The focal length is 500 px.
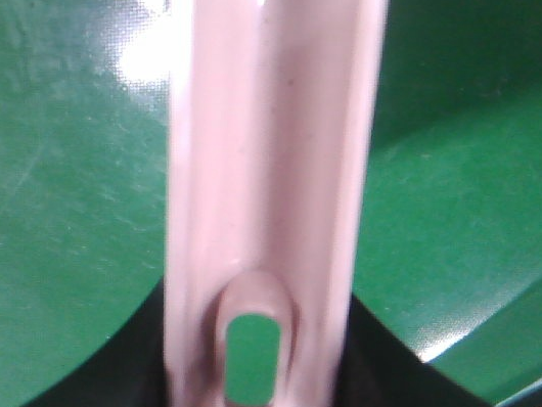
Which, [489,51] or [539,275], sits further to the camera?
[539,275]

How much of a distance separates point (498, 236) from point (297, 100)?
107 millimetres

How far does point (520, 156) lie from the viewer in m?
0.17

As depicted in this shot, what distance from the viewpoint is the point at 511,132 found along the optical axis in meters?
0.16

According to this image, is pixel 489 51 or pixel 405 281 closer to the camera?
pixel 489 51

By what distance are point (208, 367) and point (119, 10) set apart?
117 mm

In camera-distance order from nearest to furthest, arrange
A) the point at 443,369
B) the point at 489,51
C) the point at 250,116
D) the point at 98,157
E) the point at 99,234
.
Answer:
the point at 250,116 → the point at 489,51 → the point at 98,157 → the point at 99,234 → the point at 443,369

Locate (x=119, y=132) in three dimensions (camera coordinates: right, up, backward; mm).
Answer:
(-54, 25, -176)

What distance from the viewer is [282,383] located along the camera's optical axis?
0.350ft

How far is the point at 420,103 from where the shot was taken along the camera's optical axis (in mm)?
160

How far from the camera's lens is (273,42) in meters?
0.12

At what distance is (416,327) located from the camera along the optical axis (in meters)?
0.22

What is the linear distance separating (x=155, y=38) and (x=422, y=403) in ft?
0.42

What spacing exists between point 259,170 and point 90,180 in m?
0.10

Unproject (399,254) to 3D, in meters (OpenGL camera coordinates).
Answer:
(0.048, -0.019, -0.196)

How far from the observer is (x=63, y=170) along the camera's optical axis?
0.618ft

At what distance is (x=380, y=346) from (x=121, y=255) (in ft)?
0.49

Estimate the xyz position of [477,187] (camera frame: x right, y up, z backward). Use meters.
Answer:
(0.069, 0.005, -0.176)

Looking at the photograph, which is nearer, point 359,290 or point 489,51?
point 489,51

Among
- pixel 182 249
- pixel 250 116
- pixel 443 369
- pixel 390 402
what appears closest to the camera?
pixel 390 402

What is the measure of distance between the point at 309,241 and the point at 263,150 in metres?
0.03

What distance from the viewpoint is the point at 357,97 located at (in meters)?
0.11

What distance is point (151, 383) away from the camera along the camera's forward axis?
0.243ft
